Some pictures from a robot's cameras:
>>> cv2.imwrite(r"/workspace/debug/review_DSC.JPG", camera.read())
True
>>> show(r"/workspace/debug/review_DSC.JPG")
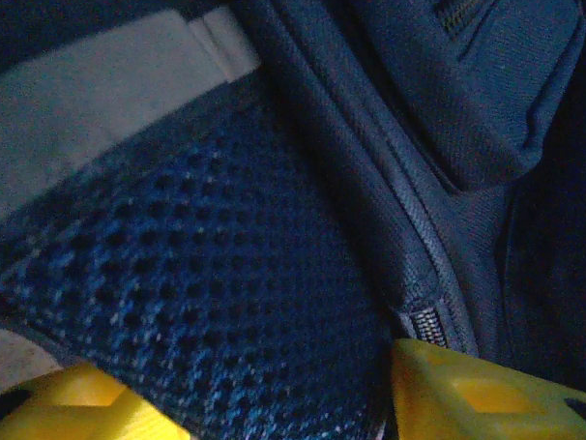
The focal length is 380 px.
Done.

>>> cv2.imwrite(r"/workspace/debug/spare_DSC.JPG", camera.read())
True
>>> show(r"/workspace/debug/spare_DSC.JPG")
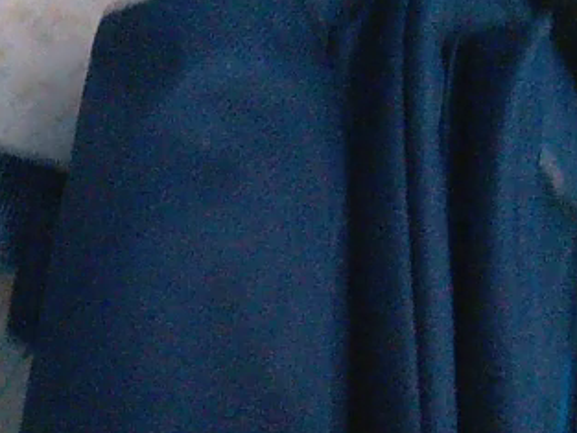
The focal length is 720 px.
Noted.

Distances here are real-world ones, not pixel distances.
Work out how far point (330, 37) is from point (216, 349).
About 6.5 centimetres.
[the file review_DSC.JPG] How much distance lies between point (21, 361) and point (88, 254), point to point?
roughly 6.1 centimetres
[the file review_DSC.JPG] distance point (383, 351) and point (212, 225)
About 5.2 centimetres apart.
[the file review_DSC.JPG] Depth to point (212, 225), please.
Approximately 6.3 centimetres.
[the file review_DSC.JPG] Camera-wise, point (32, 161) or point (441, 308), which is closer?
Point (32, 161) is in front.
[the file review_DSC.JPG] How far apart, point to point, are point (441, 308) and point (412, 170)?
Around 3.4 centimetres.
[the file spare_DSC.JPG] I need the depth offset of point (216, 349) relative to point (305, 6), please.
Approximately -3.5 centimetres.
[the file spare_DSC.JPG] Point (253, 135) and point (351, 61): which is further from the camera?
Point (351, 61), by depth.
